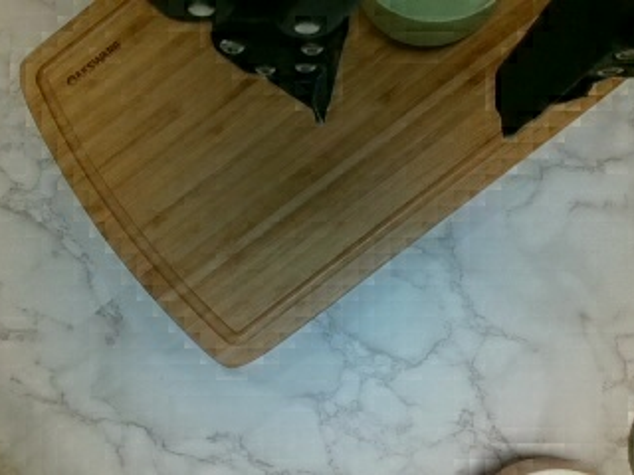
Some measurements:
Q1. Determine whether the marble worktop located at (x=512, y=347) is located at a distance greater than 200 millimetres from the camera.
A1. Yes.

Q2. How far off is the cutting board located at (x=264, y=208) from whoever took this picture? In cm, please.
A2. 44.6 centimetres from the camera.

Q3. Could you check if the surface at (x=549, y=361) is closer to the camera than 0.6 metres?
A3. Yes.

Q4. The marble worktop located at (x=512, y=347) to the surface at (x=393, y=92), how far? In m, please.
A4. It's about 0.203 metres.

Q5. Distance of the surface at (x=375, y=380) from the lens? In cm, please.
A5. Around 44.2 centimetres.

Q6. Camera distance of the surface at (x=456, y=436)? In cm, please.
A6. Looks like 43.5 centimetres.

